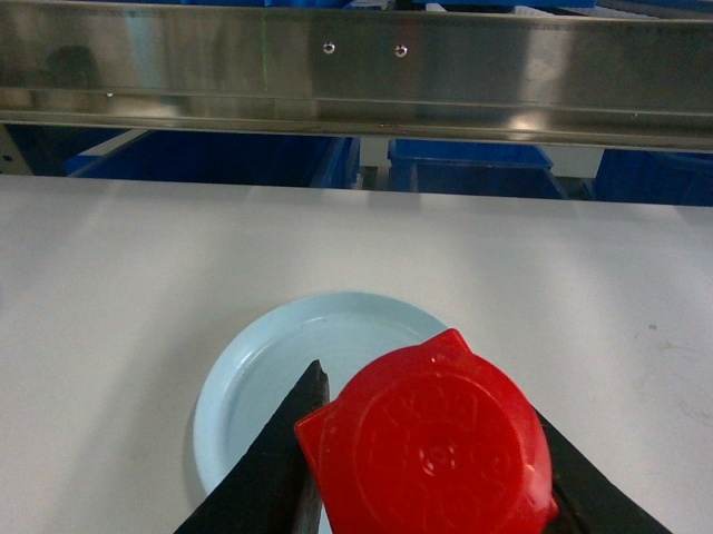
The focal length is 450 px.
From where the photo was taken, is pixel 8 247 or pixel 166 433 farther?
pixel 8 247

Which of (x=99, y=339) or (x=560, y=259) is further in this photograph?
(x=560, y=259)

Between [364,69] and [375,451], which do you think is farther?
[364,69]

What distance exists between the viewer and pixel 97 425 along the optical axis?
279mm

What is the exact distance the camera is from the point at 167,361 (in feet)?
1.033

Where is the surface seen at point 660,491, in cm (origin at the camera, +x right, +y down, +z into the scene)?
(17.4, 12.6, 25.8)

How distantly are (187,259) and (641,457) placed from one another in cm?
37.5

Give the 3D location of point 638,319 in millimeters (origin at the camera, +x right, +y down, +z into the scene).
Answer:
(225, 35, 360)

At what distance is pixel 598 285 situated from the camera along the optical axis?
0.389 m

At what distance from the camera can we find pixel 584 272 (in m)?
0.400

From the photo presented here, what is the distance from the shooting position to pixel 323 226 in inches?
17.11

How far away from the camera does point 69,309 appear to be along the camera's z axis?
0.351 metres

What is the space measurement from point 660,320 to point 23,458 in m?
0.462

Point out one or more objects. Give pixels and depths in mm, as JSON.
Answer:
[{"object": "red block", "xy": [429, 446], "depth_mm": 62}, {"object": "pale-blue plate", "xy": [269, 379], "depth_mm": 298}]

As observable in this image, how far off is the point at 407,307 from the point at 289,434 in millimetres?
270

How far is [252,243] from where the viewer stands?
0.414 meters

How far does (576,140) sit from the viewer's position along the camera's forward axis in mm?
410

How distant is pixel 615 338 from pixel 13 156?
2.301 feet
